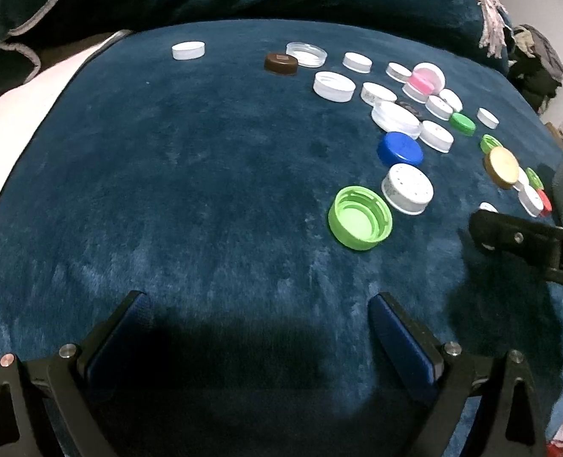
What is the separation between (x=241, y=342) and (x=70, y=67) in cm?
32.2

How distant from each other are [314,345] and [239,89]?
0.18m

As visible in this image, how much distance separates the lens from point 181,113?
15.2cm

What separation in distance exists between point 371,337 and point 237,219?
0.08 meters

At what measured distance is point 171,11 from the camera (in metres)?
0.26

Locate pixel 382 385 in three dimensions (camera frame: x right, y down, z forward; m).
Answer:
(0.043, 0.065, 0.089)

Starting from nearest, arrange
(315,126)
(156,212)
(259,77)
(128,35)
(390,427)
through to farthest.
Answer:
(390,427) → (156,212) → (315,126) → (259,77) → (128,35)

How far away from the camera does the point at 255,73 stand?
0.19 m

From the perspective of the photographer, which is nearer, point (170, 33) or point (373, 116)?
point (373, 116)

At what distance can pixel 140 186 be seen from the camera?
0.388 feet

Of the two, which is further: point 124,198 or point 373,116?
point 373,116

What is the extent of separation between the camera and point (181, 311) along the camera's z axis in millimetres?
93

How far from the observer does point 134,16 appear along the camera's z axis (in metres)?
0.24

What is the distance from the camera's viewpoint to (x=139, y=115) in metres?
0.15

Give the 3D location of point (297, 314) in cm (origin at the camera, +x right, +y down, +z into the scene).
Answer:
(0.7, 3.5, 10.0)

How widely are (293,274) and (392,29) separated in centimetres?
53.2

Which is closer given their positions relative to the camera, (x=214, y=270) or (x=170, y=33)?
(x=214, y=270)

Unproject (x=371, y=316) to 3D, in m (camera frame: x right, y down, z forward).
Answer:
(0.039, 0.038, 0.103)

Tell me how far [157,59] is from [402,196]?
0.820ft

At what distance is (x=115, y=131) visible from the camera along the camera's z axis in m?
0.14

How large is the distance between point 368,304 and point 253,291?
0.05m

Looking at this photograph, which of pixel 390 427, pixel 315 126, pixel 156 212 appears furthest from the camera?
pixel 315 126

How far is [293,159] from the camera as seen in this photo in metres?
0.14
